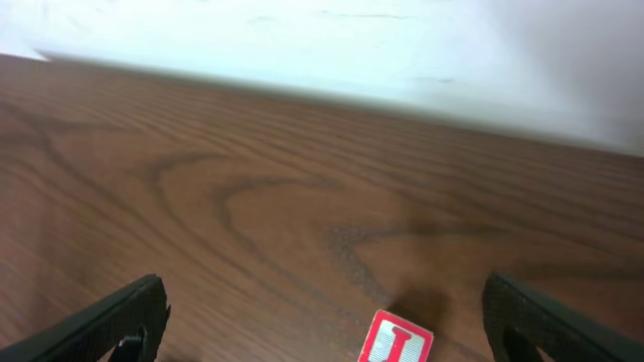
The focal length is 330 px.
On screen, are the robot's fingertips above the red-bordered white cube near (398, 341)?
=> yes
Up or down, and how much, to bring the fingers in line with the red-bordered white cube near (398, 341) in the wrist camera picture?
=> down by 2.8 inches
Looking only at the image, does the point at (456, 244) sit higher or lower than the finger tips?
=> higher
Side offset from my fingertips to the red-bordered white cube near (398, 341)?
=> right by 1.6 inches
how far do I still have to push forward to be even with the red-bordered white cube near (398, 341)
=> 1.7 inches
